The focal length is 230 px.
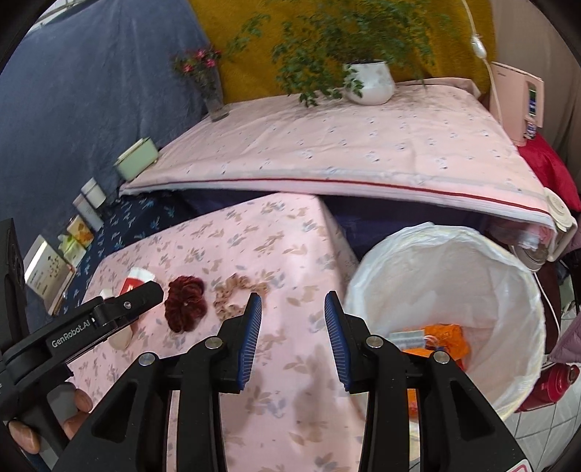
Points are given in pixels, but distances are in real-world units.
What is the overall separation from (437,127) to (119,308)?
24.12 inches

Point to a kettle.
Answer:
(559,211)

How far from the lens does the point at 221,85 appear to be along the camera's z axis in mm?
982

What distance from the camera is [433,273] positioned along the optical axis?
0.945 ft

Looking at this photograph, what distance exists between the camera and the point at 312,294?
259mm

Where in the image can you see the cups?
(135,281)

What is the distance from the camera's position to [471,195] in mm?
254

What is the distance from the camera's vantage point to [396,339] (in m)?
0.34

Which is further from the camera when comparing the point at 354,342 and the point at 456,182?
the point at 456,182

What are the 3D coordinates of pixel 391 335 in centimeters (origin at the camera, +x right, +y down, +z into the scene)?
(17.7, 17.3, 34.3)

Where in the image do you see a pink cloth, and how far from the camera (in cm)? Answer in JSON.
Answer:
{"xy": [364, 151], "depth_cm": 38.3}

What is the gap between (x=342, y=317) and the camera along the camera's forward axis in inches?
3.79

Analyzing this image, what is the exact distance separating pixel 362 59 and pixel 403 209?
0.49 meters

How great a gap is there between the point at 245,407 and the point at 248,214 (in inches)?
12.39

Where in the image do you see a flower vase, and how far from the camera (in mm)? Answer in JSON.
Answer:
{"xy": [214, 96], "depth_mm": 933}

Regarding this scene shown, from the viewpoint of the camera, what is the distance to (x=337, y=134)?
46.9 centimetres

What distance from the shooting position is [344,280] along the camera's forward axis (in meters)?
0.30

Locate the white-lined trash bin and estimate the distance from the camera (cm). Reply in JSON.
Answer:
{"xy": [475, 254], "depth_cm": 22.9}

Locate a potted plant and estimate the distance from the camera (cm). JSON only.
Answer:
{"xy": [370, 83], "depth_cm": 50.9}

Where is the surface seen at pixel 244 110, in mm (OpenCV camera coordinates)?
(-220, -603, 956)

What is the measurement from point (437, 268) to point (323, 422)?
254 millimetres

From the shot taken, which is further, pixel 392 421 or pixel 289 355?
pixel 289 355

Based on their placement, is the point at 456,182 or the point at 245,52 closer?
the point at 456,182
